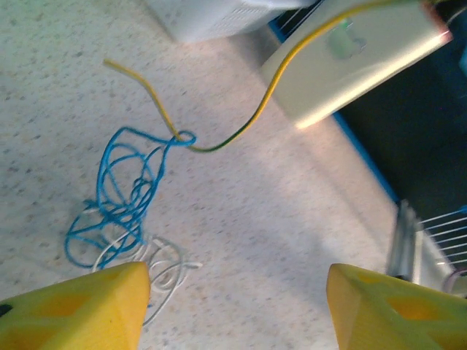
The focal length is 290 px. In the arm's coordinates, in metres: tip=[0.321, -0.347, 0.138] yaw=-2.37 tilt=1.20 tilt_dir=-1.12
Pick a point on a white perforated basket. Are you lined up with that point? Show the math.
White perforated basket: pixel (192, 21)
Where the gripper would land if lowered straight down: (110, 319)
Gap right in the picture: about -0.003 m
Gap up in the picture: about 0.278 m
Picture right, in the arm's axes = (cos(yaw), sin(yaw)) = (cos(-2.37), sin(-2.37)) = (-0.717, -0.697)
Picture up, in the arm's axes = (-sin(yaw), cos(yaw)) = (0.697, -0.717)
Move = gap right * picture right + gap up * picture up = -0.003 * (-0.717, -0.697) + 0.278 * (0.697, -0.717) = (0.196, -0.197) m
New position = tip + move = (0.321, -0.347) + (0.196, -0.197) = (0.517, -0.544) m
Length of the move = sqrt(0.196^2 + (-0.197)^2) = 0.278 m
Lined up (within 0.02 m)? 0.278 >= 0.02, so no
